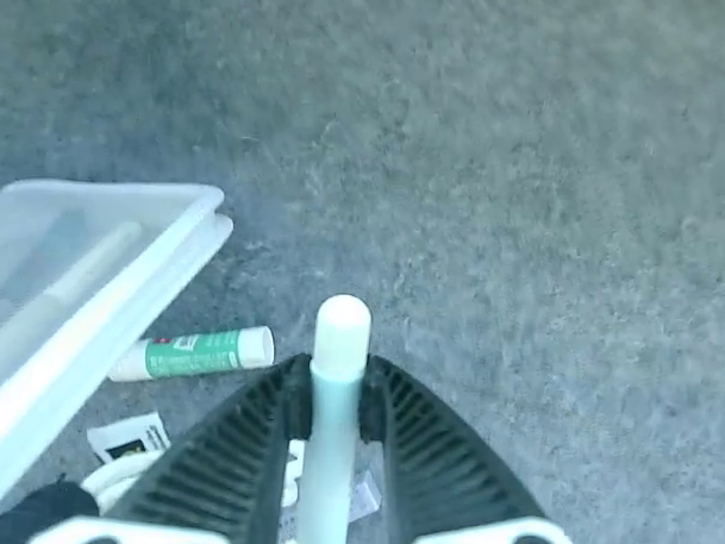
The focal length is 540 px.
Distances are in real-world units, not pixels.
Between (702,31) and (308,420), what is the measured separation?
10.91 inches

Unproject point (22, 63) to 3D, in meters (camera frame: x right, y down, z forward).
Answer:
(-0.186, -0.114, 0.295)

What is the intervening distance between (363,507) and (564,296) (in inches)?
5.64

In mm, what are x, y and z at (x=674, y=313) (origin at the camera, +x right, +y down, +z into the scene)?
(152, 20, 261)

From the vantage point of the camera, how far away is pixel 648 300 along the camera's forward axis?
26.2 centimetres

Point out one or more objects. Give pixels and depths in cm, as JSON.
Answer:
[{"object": "pale white pen", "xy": [339, 333], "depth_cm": 12.2}]

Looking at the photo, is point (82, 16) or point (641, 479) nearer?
point (641, 479)

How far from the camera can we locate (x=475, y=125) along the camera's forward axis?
0.895 feet

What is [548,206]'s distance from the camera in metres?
0.27

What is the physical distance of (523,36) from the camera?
10.72 inches

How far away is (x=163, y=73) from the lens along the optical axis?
28.8cm

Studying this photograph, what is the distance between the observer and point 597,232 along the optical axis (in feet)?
0.87

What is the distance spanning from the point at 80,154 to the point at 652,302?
30.5 centimetres

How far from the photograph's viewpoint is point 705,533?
0.26m

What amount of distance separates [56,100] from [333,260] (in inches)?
6.87

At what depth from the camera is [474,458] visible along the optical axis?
0.306 ft

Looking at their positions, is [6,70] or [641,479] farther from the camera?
[6,70]
